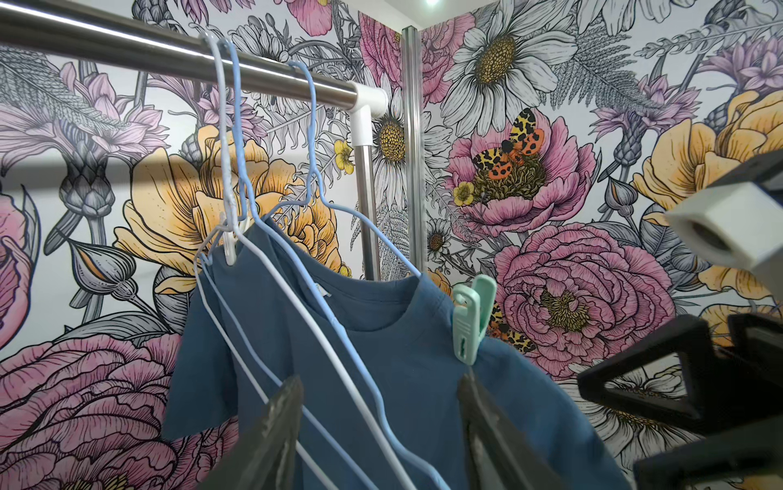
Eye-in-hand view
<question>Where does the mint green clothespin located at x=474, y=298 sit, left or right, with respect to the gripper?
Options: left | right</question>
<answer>right</answer>
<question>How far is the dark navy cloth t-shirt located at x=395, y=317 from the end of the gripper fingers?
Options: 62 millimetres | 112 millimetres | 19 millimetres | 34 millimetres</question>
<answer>112 millimetres</answer>
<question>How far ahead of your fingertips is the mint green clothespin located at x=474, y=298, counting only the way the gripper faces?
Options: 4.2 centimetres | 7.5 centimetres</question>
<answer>4.2 centimetres</answer>
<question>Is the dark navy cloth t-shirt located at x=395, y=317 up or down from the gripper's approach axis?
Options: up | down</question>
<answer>down</answer>
